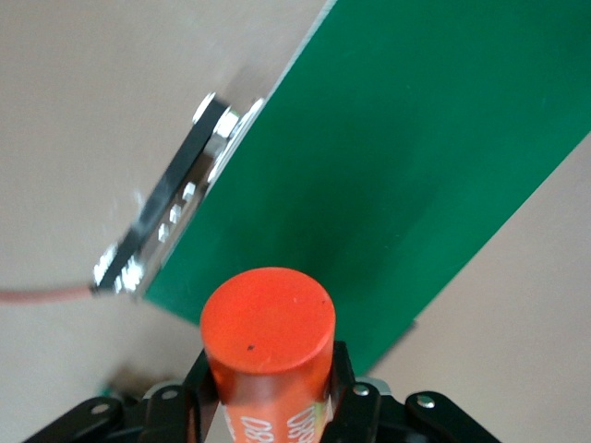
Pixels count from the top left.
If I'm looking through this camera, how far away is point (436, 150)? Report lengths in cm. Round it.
18 cm
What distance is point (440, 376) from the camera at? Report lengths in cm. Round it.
34 cm
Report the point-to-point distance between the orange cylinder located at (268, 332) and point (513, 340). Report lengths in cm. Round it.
31 cm
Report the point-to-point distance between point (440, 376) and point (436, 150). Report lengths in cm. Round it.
25 cm
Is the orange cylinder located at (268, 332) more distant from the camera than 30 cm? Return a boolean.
False
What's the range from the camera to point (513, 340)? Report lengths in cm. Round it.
33 cm
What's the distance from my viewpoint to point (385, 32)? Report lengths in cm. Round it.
16 cm
